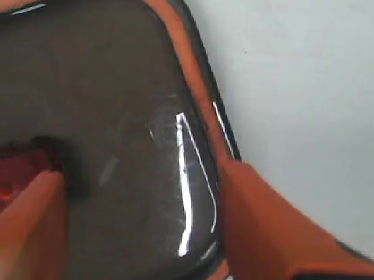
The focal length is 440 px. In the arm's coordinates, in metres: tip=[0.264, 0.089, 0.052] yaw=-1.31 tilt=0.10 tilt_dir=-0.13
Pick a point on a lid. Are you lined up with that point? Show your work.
Lid: pixel (99, 63)
Spot straight below the gripper: (138, 122)
Error right in the picture ≈ -0.016 m
Error up in the picture ≈ 0.025 m
Picture right, in the arm's axes = (cos(yaw), sin(yaw)) = (cos(-1.31), sin(-1.31)) = (0.258, -0.966)
Picture up, in the arm's axes = (-sin(yaw), cos(yaw)) = (0.966, 0.258)
Move = error right * picture right + error up * picture up = -0.016 * (0.258, -0.966) + 0.025 * (0.966, 0.258) = (0.020, 0.022) m
New position = tip + move = (0.264, 0.089) + (0.020, 0.022) = (0.284, 0.111) m
Distance to move = sqrt(0.020^2 + 0.022^2) = 0.030 m
Lined up (within 0.02 m)? 0.030 >= 0.02, so no
